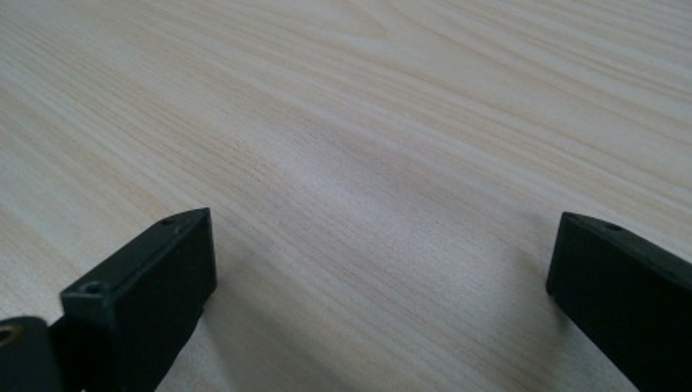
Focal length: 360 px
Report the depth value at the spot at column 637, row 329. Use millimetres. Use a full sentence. From the viewpoint of this photo, the spot at column 637, row 329 is 61 mm away.
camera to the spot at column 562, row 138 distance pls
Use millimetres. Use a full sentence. Seen from the camera, the spot at column 562, row 138 lies at a depth of 122 mm.
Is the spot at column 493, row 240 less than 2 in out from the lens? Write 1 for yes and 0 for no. 0
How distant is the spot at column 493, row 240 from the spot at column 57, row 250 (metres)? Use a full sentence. The distance from the spot at column 57, row 250 to the spot at column 493, row 240 is 0.129 m.
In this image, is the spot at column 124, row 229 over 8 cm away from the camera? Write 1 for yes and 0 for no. 1
